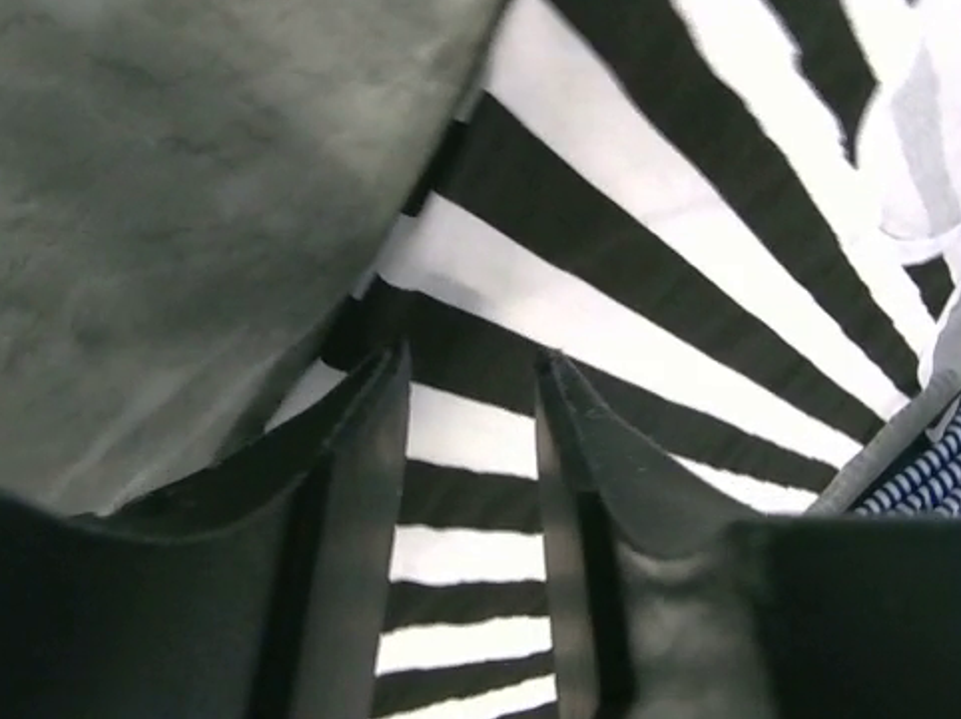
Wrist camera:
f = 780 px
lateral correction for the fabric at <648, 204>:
Right
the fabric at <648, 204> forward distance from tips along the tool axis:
5 cm
